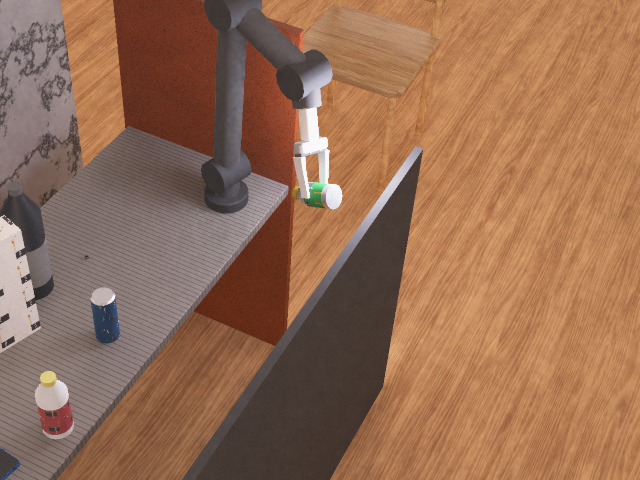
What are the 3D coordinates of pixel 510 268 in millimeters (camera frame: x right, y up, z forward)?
(650, -97, 3416)

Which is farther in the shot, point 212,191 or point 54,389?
point 212,191

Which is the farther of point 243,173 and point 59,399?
point 243,173

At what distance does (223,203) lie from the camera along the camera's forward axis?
2.524 meters

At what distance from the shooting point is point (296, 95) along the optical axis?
2.214m

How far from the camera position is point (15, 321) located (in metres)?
2.167

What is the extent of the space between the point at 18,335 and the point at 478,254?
1.752m

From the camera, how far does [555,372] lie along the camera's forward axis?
10.173 ft

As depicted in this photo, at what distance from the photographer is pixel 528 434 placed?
2.928 meters

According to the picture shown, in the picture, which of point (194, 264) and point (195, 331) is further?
point (195, 331)

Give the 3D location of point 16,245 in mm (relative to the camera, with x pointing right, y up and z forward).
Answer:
(-620, -11, 2045)

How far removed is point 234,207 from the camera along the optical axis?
99.83 inches

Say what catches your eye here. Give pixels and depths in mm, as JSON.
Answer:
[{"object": "can", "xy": [105, 315], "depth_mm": 2153}]

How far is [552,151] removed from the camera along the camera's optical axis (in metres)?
3.892

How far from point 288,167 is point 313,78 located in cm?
43.7

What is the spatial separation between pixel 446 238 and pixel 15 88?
1583mm

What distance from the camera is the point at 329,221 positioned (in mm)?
3530

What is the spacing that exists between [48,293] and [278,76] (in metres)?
0.729
